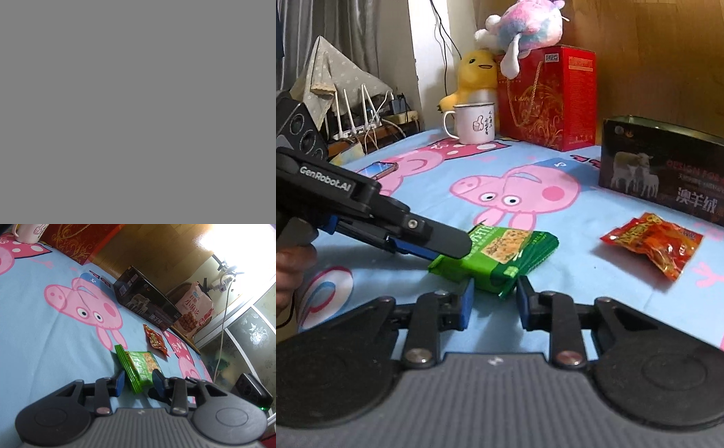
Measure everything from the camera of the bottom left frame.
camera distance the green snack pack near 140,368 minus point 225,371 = -49 cm.
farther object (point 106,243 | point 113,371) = Point 106,243.
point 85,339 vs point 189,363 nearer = Point 85,339.
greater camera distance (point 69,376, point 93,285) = Point 93,285.
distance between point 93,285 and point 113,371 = 21 cm.
